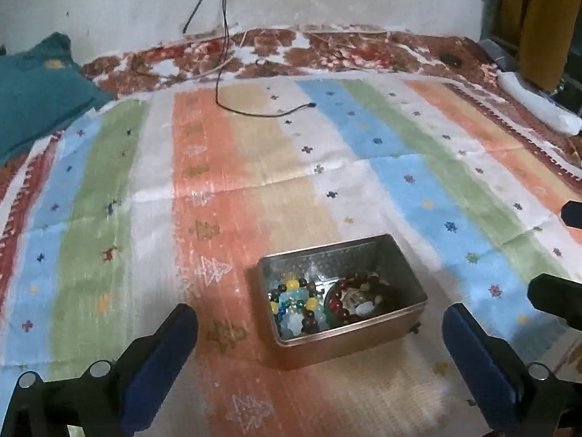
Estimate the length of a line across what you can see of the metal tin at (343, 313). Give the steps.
Real span ~ 10.9 cm
Opposite edges: (331, 244), (351, 353)
Span in pixels = sqrt((351 - 331)**2 + (353 - 244)**2) = 111 px
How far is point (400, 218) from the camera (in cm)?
42.8
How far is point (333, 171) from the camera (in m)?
0.485
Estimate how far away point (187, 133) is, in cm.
53.1
